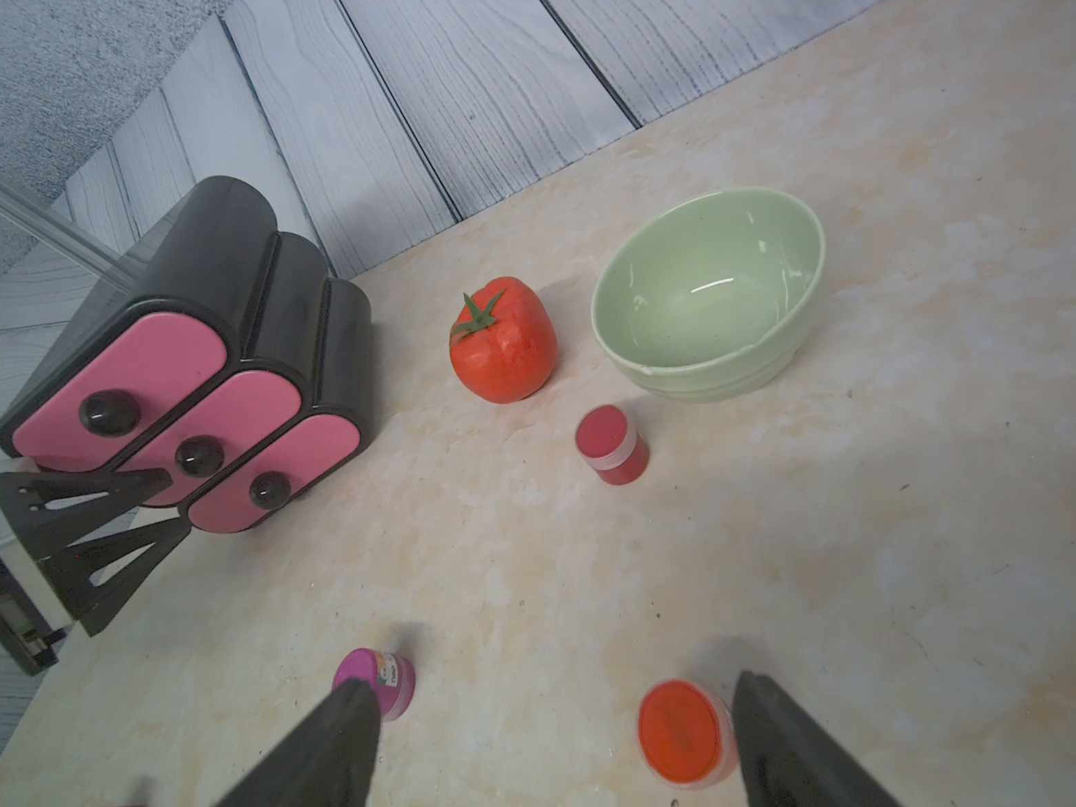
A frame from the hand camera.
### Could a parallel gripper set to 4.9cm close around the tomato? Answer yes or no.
No

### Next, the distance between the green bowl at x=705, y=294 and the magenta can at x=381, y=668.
The Euclidean distance from the green bowl at x=705, y=294 to the magenta can at x=381, y=668 measures 27.2cm.

